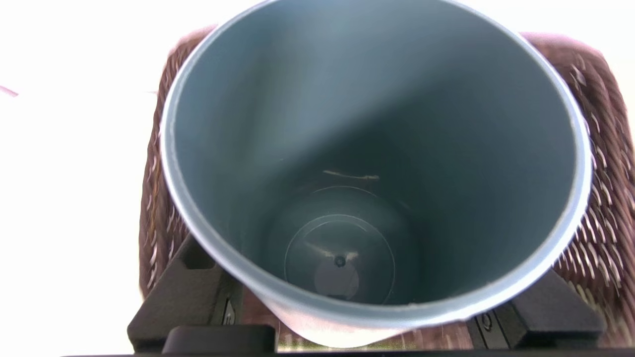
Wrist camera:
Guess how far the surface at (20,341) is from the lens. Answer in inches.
Estimated at 10.8 inches.

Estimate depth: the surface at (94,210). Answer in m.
0.302 meters or so.

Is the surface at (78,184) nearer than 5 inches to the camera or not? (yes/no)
No.

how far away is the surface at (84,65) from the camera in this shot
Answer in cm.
The depth is 33.8 centimeters.

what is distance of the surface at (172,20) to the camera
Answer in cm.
About 34.8 centimeters.

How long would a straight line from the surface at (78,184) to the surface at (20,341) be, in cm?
Approximately 14.2 centimeters.

